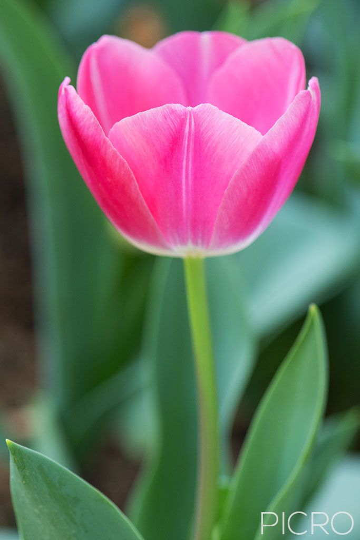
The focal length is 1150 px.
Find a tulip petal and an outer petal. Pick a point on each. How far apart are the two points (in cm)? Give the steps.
Tulip petal: at (268, 174), depth ≈ 27.1 cm
Outer petal: at (105, 172), depth ≈ 26.9 cm
Gap in the image plane ≈ 3.8 cm
Depth gap = 27.1 − 26.9 = 0.2 cm
Distance = √(gap in the image plane² + depth gap²) = √(3.8² + 0.2²) = 3.8 cm
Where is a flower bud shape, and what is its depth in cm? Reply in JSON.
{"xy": [190, 135], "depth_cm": 26.7}
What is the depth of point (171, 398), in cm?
40.2
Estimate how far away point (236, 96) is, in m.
0.300
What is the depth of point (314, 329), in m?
0.312
